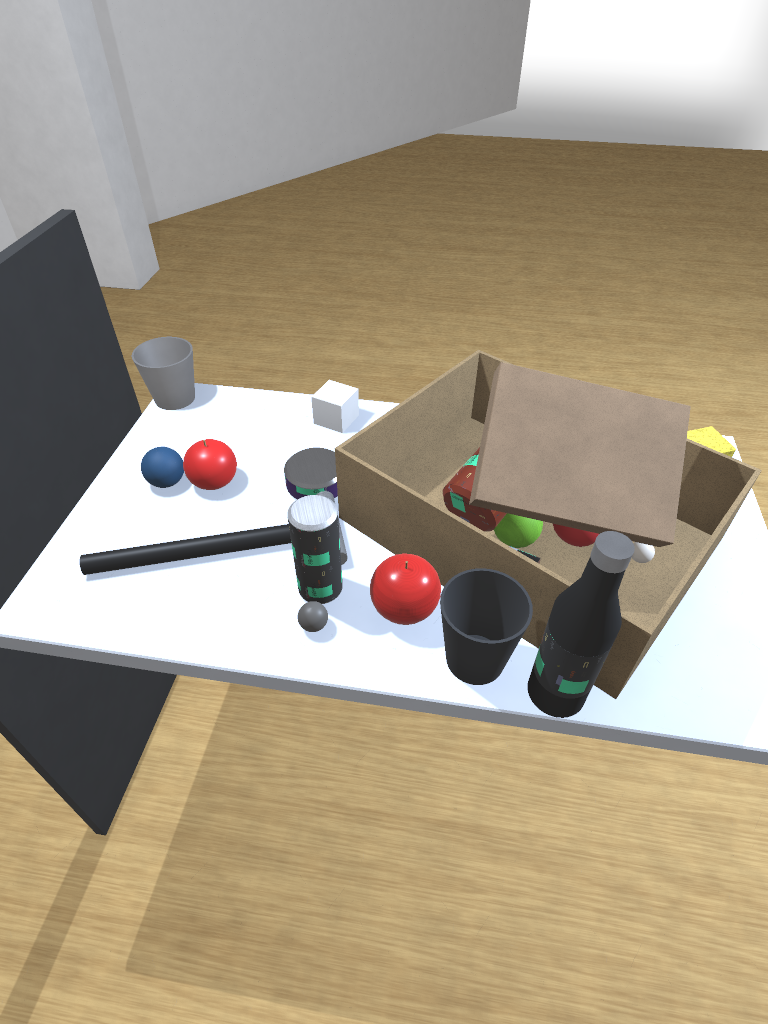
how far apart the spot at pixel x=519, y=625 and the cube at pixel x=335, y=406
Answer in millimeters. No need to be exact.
455 millimeters

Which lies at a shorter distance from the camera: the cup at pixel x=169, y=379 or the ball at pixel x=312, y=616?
the ball

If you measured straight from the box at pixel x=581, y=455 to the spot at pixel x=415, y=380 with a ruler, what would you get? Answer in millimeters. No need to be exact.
1670 millimeters

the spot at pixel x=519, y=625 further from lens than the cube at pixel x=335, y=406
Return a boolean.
false

